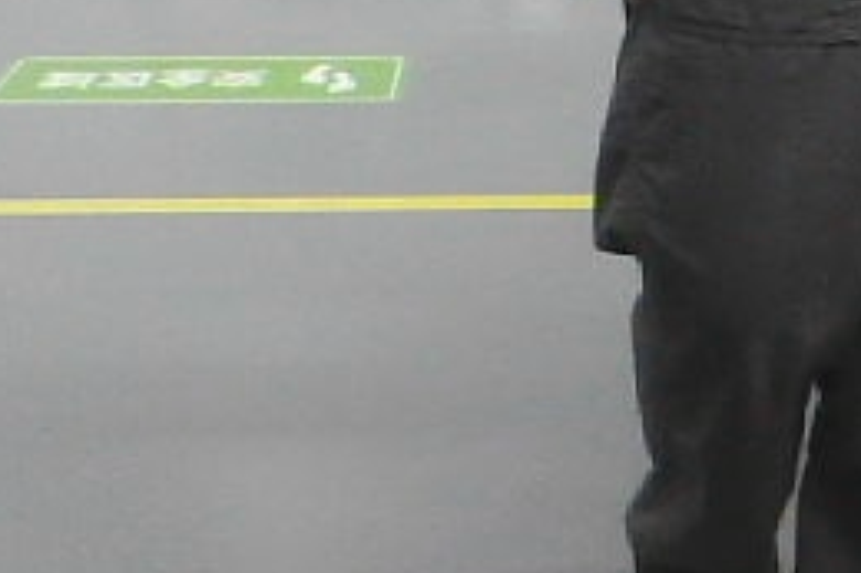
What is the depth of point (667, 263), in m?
1.051
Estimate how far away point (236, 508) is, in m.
1.761
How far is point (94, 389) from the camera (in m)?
2.022
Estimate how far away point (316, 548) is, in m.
1.690
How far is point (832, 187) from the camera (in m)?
1.006
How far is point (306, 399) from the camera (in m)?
1.953
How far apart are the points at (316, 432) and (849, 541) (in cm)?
81.6
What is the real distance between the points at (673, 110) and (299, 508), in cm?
88.8
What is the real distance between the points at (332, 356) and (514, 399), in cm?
26.4
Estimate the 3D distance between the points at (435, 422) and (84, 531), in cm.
41.7
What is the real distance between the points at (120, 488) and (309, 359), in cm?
35.0
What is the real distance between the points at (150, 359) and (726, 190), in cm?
119.6
